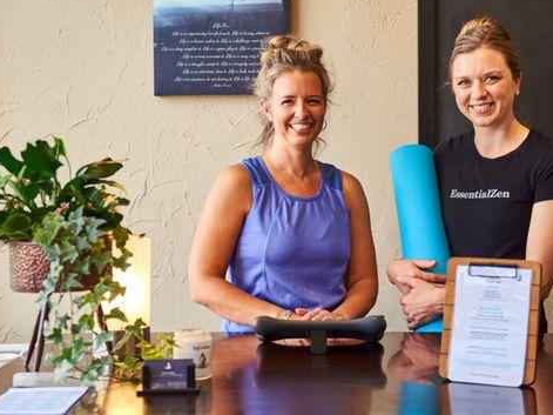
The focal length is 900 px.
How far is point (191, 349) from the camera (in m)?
1.52
